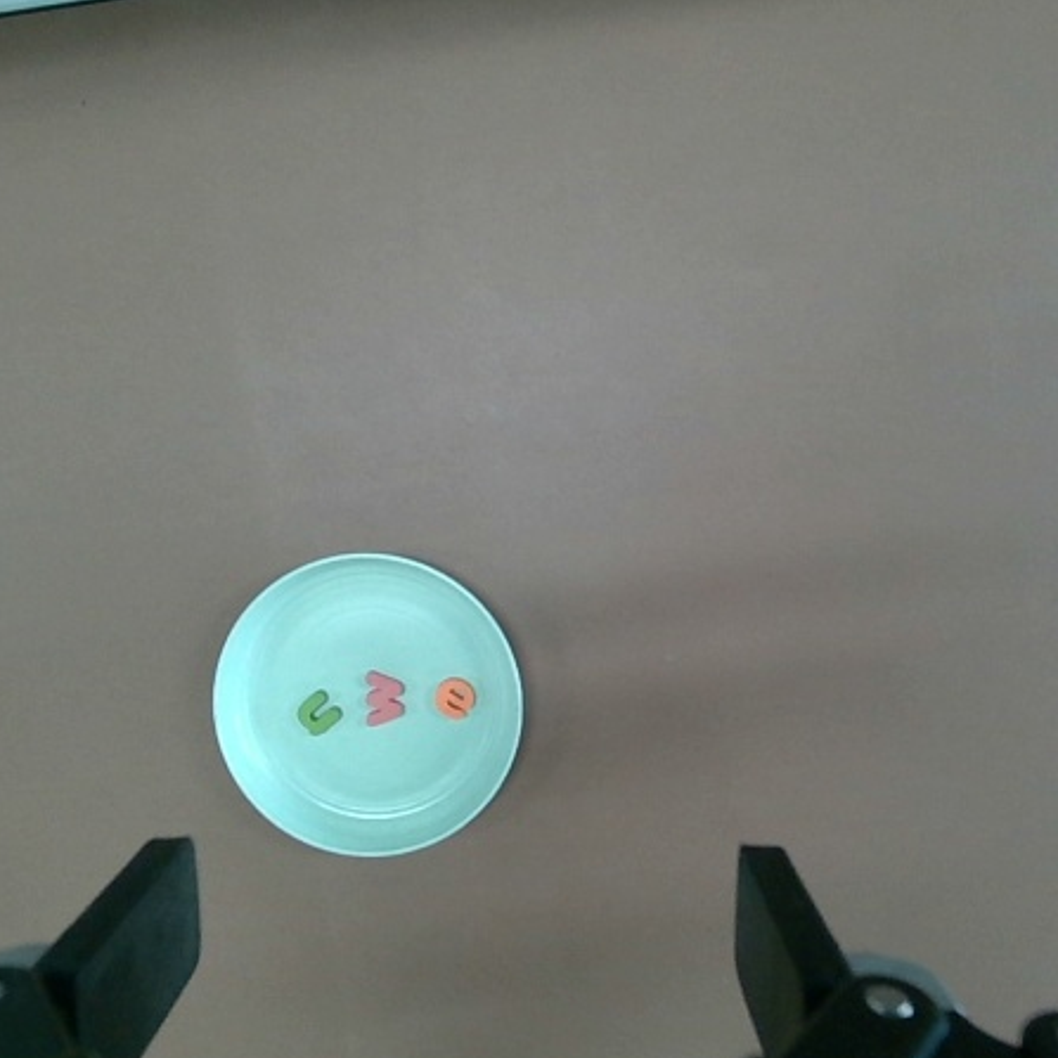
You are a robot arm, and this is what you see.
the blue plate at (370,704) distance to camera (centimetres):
61
